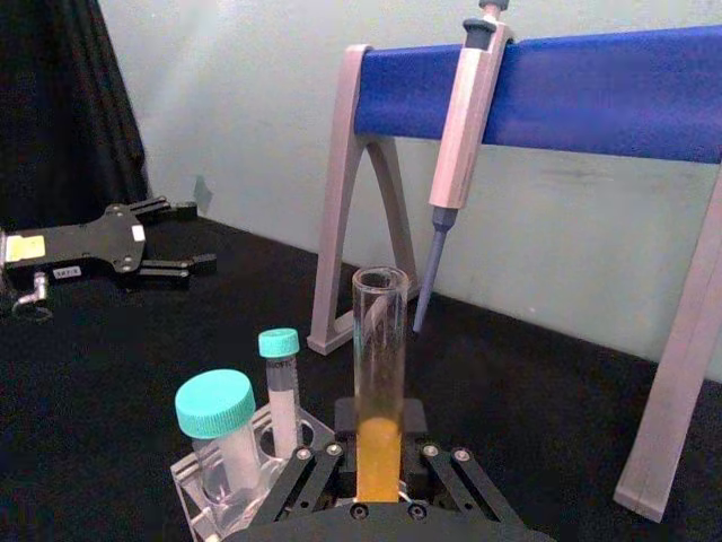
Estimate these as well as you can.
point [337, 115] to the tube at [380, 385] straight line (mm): 302
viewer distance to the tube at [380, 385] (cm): 14
